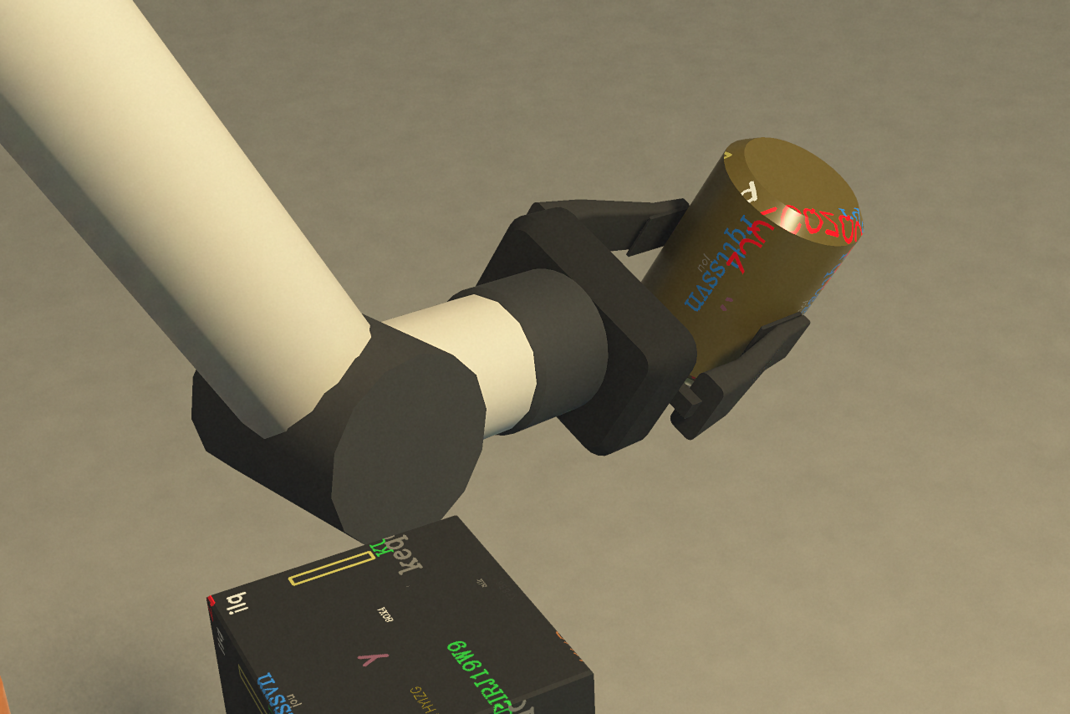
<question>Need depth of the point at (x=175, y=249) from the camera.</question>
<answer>0.455 meters</answer>
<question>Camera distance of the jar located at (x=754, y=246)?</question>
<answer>0.667 meters</answer>
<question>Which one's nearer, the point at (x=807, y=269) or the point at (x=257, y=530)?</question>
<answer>the point at (x=807, y=269)</answer>
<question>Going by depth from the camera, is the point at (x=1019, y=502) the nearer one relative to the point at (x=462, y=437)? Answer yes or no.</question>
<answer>no</answer>
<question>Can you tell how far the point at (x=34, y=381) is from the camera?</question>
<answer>2.186 meters</answer>
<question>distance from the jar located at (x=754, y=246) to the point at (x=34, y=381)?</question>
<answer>1.691 meters</answer>
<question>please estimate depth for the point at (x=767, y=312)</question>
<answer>0.685 meters</answer>
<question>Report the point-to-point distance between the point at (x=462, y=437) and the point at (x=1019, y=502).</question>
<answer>1.439 meters</answer>
